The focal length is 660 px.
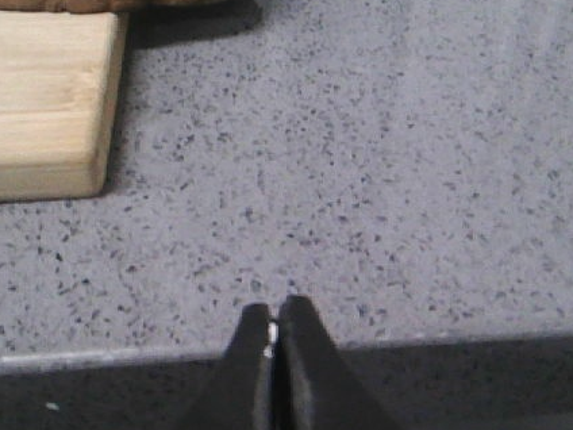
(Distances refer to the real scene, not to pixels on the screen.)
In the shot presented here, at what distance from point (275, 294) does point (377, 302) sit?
25 mm

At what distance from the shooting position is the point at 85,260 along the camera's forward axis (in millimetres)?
171

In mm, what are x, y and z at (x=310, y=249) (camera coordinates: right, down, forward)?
(6, 9, 176)

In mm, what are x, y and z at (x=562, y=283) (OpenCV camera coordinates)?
(69, 17, 170)

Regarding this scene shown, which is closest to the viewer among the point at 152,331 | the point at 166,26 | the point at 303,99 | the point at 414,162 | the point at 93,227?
the point at 152,331

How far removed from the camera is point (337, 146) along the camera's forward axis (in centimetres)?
20.7

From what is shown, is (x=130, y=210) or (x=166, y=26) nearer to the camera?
(x=130, y=210)

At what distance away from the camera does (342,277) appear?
16.9 cm

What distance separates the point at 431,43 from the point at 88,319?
0.167m

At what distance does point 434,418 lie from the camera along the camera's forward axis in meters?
0.172

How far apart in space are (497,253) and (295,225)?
0.053 meters

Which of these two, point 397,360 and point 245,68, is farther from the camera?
point 245,68

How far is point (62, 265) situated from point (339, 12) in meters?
0.160

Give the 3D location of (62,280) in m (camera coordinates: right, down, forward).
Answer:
(-0.056, 0.016, 0.166)

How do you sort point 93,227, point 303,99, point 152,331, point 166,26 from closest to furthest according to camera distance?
point 152,331
point 93,227
point 303,99
point 166,26

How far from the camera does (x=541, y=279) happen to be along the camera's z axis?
0.558 ft

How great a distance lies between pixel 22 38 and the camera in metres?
0.218

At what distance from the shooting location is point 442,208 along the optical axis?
18.8cm

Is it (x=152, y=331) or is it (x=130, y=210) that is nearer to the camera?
(x=152, y=331)

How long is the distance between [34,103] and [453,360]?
0.134 m

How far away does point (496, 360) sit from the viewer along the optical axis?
0.161 m

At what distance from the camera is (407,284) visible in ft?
0.550
